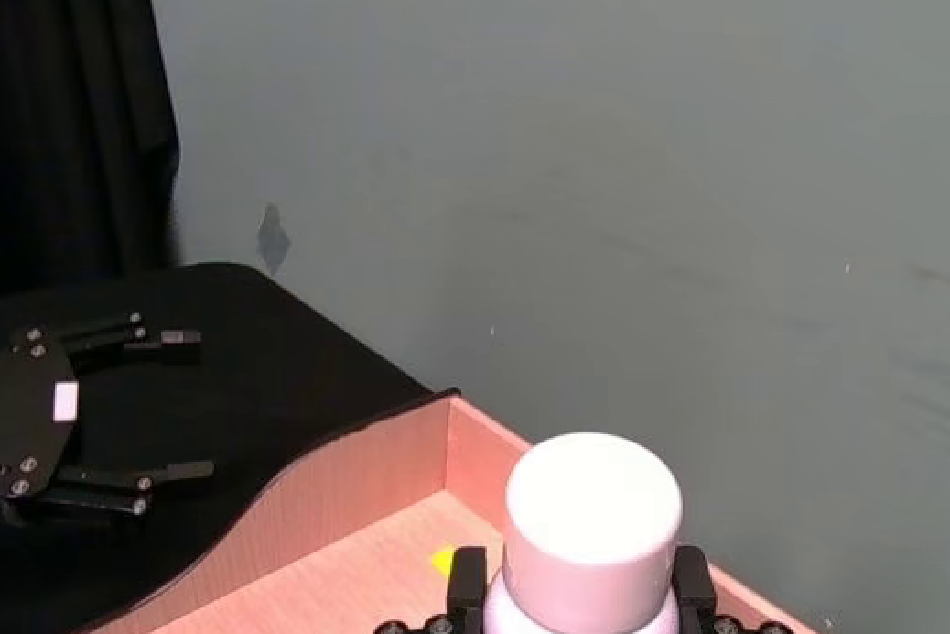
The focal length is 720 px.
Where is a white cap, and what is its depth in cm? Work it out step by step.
Pixel: (595, 502)
Edge pixels: (505, 531), (673, 539)
Apparent size = sqrt((673 - 505)^2 + (539 - 531)^2) = 168 px
Real size ≈ 3.1 cm
Distance from the camera = focal length * real size / apparent size = 720 * 3.1 / 168 = 13.3 cm
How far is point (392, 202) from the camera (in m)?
0.59
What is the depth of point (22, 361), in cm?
30.8
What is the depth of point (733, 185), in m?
0.38
